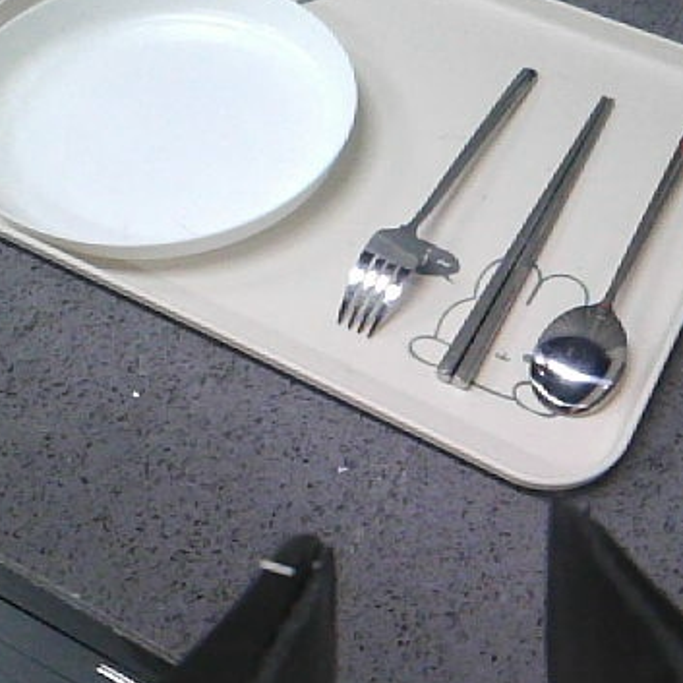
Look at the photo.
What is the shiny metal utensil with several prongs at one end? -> A fork
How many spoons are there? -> One
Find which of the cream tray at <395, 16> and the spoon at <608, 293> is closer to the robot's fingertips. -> the spoon
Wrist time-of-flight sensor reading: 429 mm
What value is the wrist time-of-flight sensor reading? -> The wrist time-of-flight sensor reads 429 mm.
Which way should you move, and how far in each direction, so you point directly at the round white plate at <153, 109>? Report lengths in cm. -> left by 13.7cm; up by 1.3cm
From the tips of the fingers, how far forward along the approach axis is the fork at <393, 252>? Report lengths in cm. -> around 30.1cm
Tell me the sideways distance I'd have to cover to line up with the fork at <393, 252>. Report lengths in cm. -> left by 2.0cm
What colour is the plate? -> White
